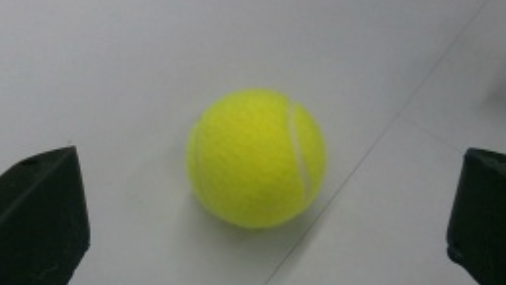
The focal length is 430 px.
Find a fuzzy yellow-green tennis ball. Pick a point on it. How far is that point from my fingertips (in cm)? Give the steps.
Where the fingertips would meet: pixel (260, 188), depth: about 10.8 cm
Fuzzy yellow-green tennis ball: pixel (257, 144), depth: about 17.9 cm
Ahead = object depth - fingertip depth = 17.9 - 10.8 = 7.1 cm
Right of the fingertips: about 0.2 cm
Down from the fingertips: about -2.1 cm
Total distance = sqrt(ahead^2 + right^2 + down^2) = sqrt(7.1^2 + 0.2^2 + (-2.1)^2) = 7.4 cm
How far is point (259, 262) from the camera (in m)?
0.217
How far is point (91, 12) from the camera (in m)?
0.307
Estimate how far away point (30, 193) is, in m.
0.076
